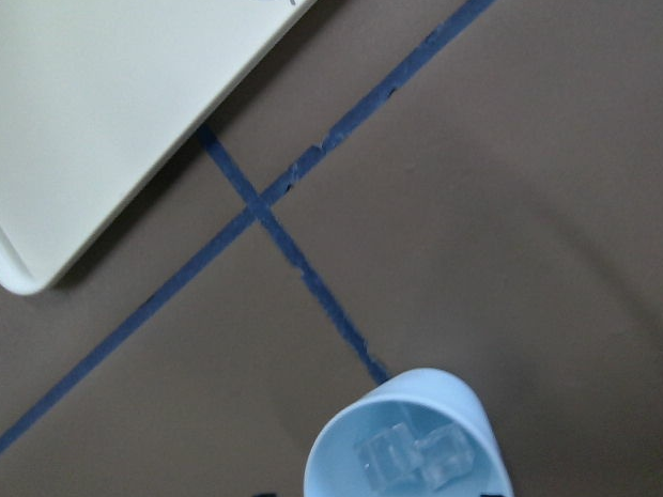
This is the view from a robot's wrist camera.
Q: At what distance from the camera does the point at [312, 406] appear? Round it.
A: 28 cm
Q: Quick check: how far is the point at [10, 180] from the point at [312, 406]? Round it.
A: 26 cm
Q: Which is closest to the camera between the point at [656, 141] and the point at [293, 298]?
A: the point at [656, 141]
